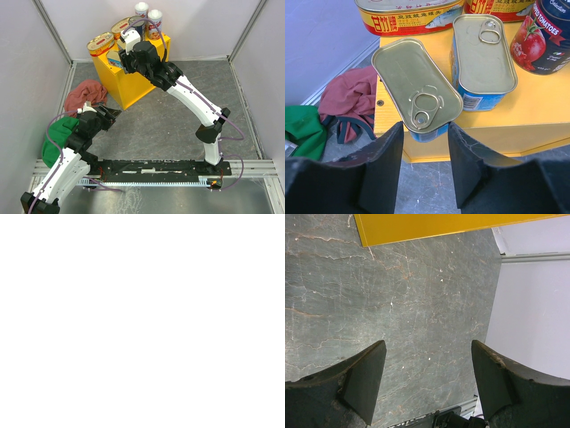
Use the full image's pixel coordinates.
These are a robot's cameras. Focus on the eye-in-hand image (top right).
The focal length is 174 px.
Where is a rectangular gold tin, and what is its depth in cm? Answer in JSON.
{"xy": [485, 58], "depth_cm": 17.4}
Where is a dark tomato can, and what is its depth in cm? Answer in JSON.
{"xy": [545, 40], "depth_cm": 17.9}
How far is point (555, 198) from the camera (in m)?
0.031
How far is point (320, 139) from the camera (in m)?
0.513
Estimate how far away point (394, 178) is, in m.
0.110
